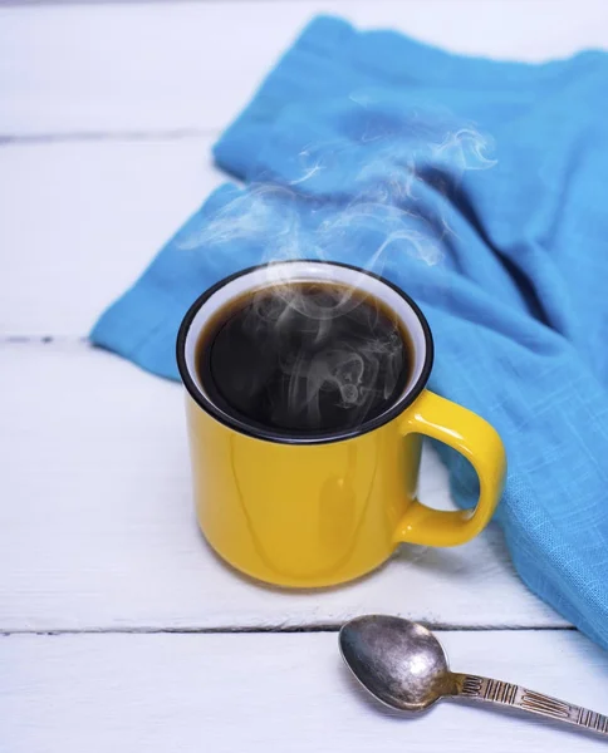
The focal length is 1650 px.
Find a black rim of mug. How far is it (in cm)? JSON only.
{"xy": [309, 437], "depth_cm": 54.6}
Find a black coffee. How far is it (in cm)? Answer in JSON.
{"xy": [304, 358], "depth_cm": 58.8}
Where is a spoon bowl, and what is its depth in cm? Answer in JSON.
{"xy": [397, 662], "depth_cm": 56.3}
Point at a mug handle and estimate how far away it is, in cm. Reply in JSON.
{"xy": [472, 449], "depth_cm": 55.3}
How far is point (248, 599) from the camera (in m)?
0.597
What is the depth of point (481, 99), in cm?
76.7
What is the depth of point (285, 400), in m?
0.570
